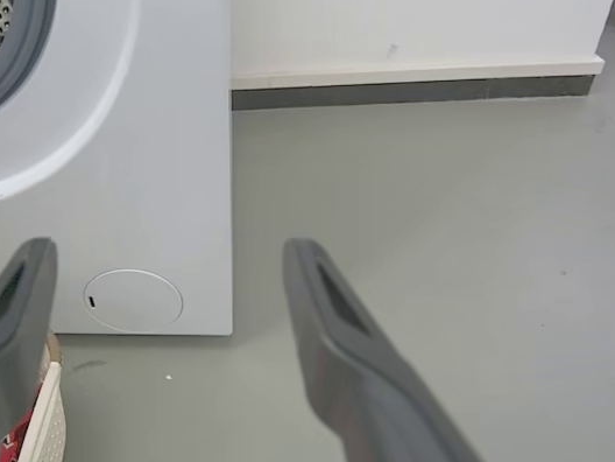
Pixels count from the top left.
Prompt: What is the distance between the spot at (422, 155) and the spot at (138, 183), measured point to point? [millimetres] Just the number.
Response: 636

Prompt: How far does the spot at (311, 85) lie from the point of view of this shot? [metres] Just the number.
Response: 1.125

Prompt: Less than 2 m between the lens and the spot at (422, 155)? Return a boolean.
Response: True

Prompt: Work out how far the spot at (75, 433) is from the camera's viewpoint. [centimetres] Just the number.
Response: 59.6

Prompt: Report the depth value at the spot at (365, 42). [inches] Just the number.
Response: 42.8

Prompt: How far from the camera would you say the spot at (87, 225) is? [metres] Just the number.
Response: 0.545

